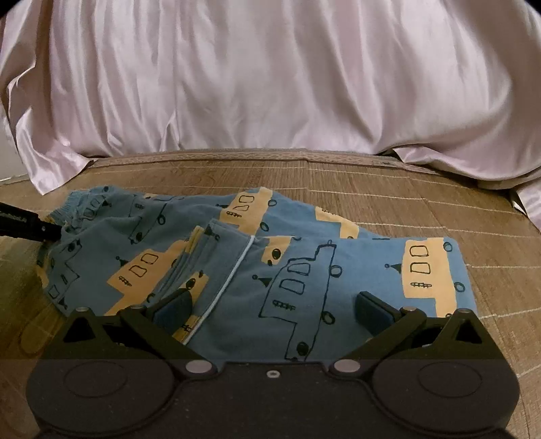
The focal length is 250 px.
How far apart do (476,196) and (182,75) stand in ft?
1.80

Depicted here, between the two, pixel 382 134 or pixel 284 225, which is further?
pixel 382 134

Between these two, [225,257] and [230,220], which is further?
[230,220]

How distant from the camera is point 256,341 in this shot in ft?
0.46

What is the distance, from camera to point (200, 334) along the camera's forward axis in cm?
14.5

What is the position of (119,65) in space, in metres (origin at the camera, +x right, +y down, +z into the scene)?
(-0.318, -0.344, 0.350)

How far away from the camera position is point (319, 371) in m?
0.05

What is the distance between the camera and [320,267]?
0.18 meters

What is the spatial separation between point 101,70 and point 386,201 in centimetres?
59.0

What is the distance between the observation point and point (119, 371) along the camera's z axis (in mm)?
47

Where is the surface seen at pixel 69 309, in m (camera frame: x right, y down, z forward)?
(-0.168, 0.060, 0.147)

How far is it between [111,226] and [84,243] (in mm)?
37

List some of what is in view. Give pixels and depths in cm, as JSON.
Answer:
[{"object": "pale pink satin sheet", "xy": [271, 78], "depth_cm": 35.7}, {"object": "pants", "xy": [304, 257], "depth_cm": 19.4}, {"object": "woven mat", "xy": [406, 189], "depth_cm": 32.6}]

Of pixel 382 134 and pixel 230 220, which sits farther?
pixel 382 134

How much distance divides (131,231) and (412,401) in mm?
264

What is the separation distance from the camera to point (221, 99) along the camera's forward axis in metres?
0.38

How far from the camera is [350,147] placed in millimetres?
417

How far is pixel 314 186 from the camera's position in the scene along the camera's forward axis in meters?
0.33
